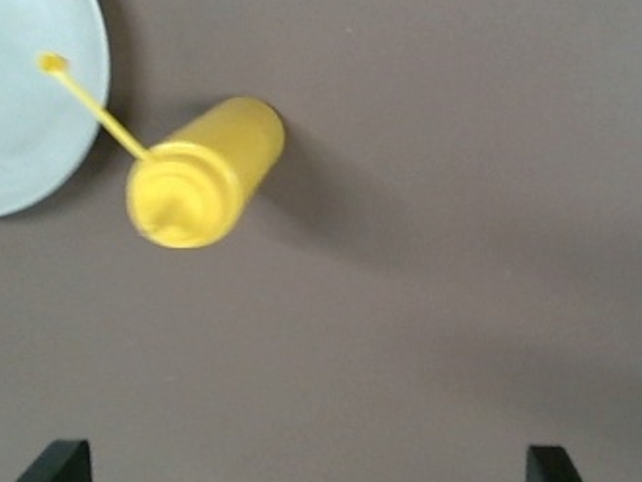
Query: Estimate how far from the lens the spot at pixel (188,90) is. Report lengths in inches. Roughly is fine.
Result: It's roughly 18 in from the lens.
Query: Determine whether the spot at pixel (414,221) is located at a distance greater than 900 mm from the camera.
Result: no
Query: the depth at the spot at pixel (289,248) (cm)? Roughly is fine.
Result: Somewhere near 47 cm.
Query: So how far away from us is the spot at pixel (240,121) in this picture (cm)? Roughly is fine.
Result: Approximately 39 cm.
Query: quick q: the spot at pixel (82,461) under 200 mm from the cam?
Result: yes
